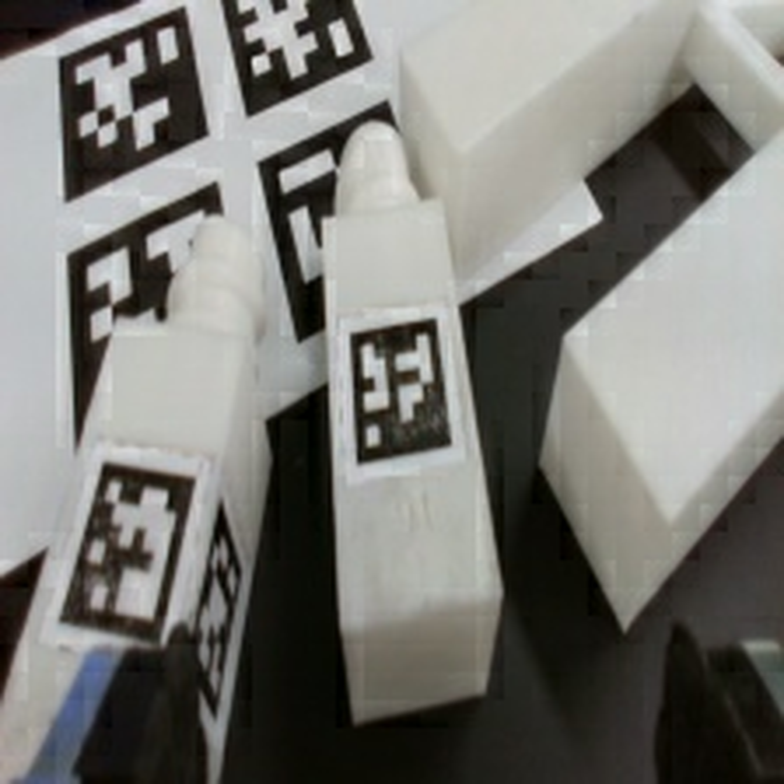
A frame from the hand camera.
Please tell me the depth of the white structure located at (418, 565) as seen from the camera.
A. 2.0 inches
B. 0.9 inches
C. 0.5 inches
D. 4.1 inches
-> D.
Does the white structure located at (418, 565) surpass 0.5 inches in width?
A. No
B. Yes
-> B.
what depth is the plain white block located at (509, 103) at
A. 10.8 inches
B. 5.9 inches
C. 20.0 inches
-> B.
